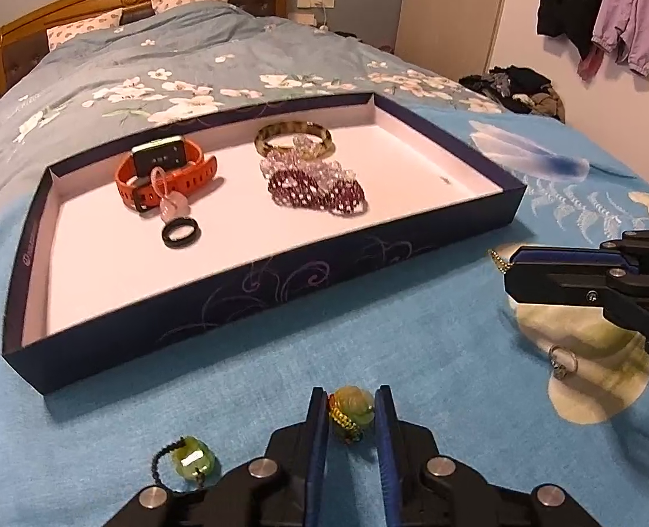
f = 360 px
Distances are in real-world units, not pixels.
Calculate the distance from the spot at 499,32 to the spot at 60,308.
about 214.4 cm
Let me know the depth of the spot at 443,373.
about 14.2 cm
whats closer to the camera the spot at 498,305 or the spot at 499,32
the spot at 498,305
Estimate how far the spot at 215,147 lies from the spot at 443,373 in the physical scene.
about 23.9 cm
